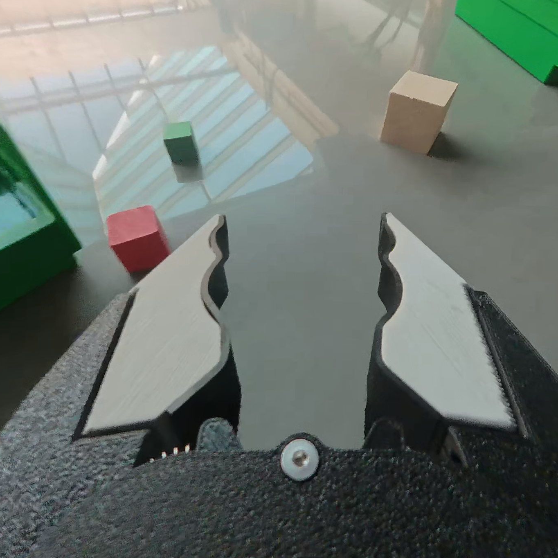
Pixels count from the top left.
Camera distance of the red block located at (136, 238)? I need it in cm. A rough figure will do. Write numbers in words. twenty-two centimetres
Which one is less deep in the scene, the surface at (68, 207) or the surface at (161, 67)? the surface at (68, 207)
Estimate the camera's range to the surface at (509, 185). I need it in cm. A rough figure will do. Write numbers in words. twenty-seven centimetres
